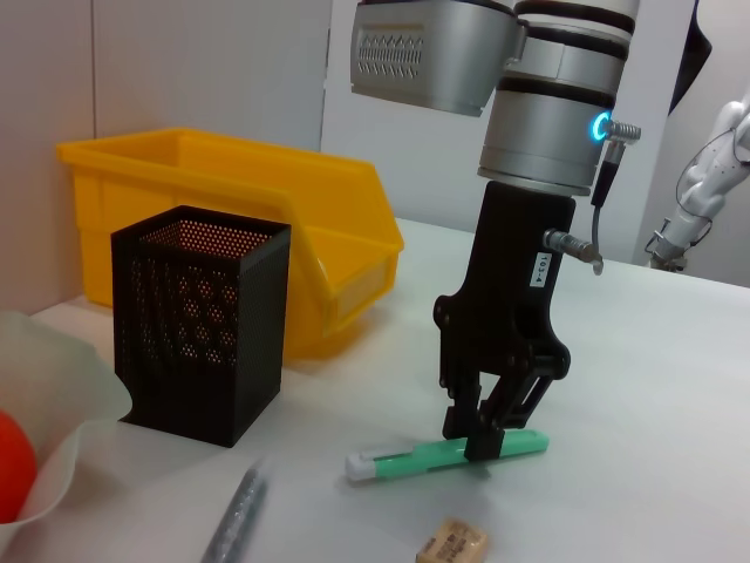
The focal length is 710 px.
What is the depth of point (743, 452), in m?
0.445
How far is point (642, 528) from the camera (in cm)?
36.3
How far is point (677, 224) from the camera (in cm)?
194.6
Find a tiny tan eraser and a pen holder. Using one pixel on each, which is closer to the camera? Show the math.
Tiny tan eraser: pixel (459, 542), depth ≈ 31.8 cm
Pen holder: pixel (199, 275), depth ≈ 35.7 cm
Depths: 31.8 < 35.7
Answer: tiny tan eraser
